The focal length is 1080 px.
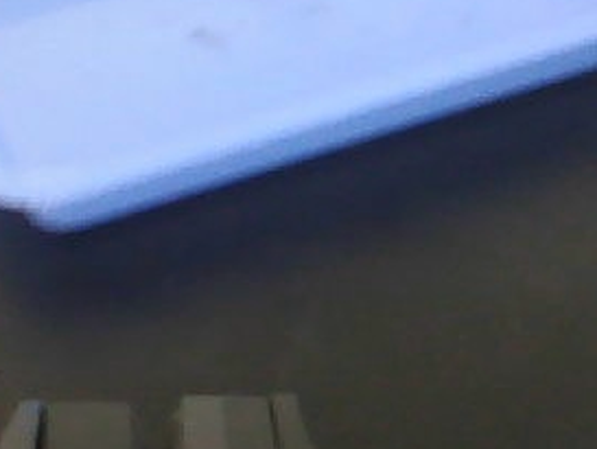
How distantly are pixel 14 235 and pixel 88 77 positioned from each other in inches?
4.09

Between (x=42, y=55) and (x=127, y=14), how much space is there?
47mm

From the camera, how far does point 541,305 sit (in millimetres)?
319

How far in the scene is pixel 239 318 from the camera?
0.32 m

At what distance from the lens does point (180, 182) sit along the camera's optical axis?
0.34 meters

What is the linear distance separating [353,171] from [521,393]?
0.11 metres

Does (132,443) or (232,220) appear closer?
(132,443)

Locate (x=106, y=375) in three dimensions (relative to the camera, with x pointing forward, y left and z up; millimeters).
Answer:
(304, 54, -43)

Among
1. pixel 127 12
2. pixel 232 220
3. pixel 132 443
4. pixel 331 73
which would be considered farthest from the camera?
pixel 127 12

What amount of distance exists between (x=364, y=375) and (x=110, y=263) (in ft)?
0.30

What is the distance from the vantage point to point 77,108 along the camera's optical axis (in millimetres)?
419

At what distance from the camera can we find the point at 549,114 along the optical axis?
391mm

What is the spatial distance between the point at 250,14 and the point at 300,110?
0.445ft

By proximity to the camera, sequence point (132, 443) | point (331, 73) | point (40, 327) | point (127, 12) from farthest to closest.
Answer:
point (127, 12) → point (331, 73) → point (40, 327) → point (132, 443)

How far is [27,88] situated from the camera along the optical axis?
1.416 feet

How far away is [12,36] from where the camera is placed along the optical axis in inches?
18.44

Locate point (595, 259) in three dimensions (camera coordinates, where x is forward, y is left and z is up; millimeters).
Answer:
(333, -86, -10)

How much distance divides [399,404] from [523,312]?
0.05m

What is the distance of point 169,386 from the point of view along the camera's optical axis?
29.9cm

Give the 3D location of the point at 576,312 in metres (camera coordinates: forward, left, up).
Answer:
(0.317, -0.077, -0.024)

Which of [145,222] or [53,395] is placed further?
[145,222]

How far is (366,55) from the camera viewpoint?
0.44 m

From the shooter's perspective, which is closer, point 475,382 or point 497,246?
point 475,382
